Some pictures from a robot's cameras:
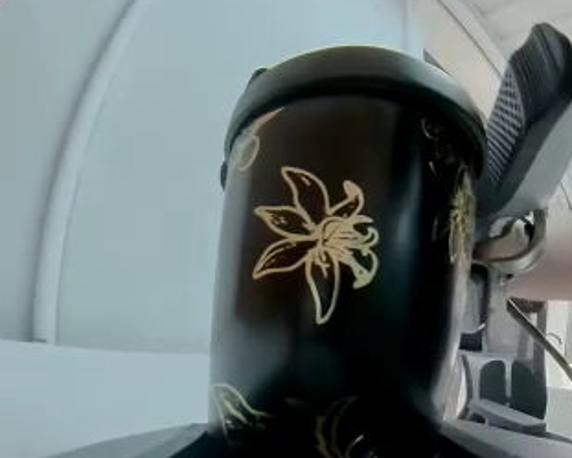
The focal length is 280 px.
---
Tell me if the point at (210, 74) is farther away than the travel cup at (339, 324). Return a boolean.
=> true
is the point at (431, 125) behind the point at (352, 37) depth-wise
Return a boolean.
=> false
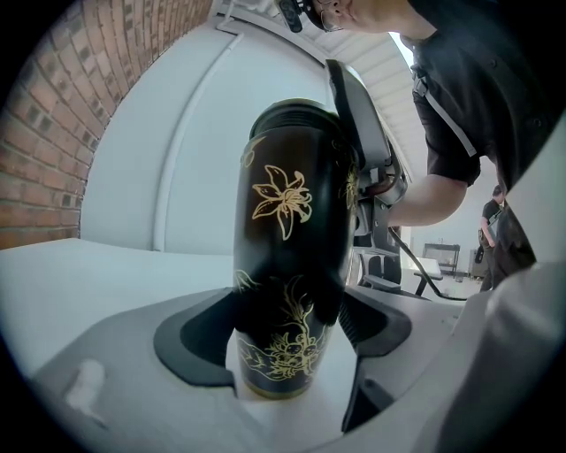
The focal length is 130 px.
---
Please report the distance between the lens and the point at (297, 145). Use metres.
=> 0.069
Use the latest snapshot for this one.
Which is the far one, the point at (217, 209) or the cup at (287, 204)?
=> point at (217, 209)
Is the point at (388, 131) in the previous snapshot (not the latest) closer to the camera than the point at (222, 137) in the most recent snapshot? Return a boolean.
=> true
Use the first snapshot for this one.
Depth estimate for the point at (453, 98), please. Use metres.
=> 0.078
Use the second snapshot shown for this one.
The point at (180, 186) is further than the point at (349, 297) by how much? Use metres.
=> 0.355
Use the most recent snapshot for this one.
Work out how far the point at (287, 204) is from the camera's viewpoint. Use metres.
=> 0.070
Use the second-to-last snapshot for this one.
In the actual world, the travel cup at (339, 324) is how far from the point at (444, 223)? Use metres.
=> 0.043
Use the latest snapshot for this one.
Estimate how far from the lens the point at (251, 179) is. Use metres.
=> 0.079
